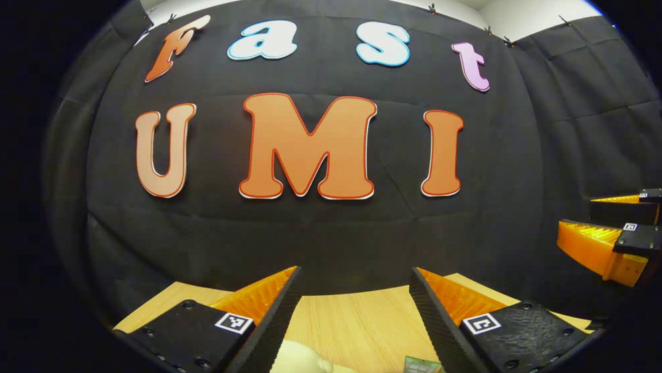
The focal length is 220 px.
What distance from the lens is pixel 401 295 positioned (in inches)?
24.41

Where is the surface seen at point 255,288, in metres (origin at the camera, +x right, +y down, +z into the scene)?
(-0.047, 0.069, 0.108)

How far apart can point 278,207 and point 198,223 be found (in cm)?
25.8

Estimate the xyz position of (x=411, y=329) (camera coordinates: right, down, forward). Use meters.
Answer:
(0.221, 0.496, 0.471)

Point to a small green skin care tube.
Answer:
[418, 371]

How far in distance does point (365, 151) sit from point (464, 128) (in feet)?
1.29

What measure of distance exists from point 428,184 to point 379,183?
0.17 meters

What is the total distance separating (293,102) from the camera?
540mm

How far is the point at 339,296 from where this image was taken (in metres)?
0.62

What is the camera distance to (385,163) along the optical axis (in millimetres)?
589

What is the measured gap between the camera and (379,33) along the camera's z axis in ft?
1.81

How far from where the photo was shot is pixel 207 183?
0.53 m

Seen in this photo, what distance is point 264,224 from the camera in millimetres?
553

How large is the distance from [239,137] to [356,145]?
12.74 inches

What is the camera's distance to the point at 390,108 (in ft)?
1.90

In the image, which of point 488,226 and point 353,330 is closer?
point 353,330
